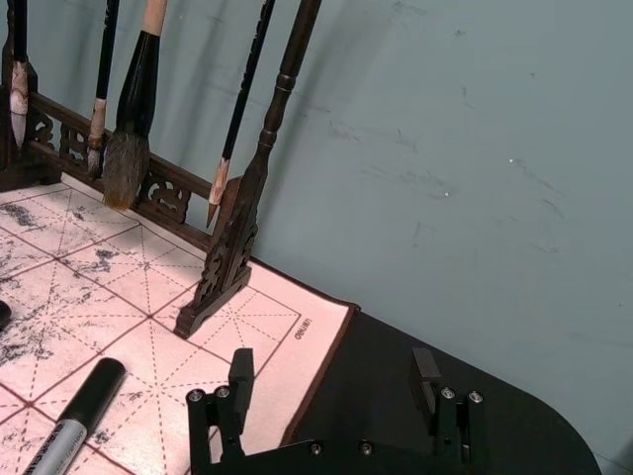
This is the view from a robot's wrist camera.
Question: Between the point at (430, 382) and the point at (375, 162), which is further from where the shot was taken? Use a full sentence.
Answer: Given the point at (375, 162) and the point at (430, 382), the farther one from the lens is the point at (375, 162).

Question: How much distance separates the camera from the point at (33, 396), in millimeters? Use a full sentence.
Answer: The distance from the camera to the point at (33, 396) comes out to 221 millimeters.

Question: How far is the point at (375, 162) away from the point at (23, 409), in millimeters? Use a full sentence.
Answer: The point at (23, 409) lies at a distance from the point at (375, 162) of about 312 millimeters.

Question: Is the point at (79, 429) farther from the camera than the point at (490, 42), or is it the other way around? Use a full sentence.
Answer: Between the point at (79, 429) and the point at (490, 42), the one lying at greater depth is the point at (490, 42).

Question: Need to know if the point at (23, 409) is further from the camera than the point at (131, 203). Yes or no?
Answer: No.

